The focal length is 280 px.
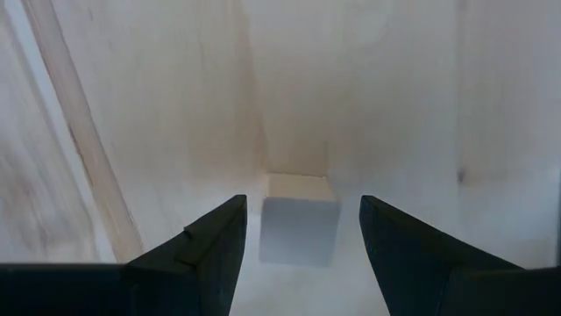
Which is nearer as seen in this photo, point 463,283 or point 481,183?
point 463,283

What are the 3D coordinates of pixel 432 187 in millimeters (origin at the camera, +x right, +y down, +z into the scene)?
(73, 13, 137)

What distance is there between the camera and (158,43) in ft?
0.38

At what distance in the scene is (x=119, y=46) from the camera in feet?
0.38

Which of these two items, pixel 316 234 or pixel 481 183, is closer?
pixel 316 234

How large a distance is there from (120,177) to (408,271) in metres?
0.12

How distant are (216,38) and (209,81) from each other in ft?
0.06

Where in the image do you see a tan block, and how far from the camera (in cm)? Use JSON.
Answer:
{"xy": [298, 229], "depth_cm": 11.4}

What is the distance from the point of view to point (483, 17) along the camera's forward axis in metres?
0.12

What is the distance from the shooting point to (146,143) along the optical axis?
0.417ft

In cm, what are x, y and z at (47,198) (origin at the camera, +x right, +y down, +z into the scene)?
(-11.1, 1.8, 13.2)

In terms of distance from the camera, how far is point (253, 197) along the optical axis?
135 millimetres

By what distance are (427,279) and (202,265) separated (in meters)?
0.05

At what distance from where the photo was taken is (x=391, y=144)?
0.429 feet

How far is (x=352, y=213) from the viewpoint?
0.14m

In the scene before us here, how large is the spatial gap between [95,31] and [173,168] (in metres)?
0.06

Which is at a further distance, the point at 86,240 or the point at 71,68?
the point at 86,240

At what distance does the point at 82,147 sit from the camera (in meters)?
0.13
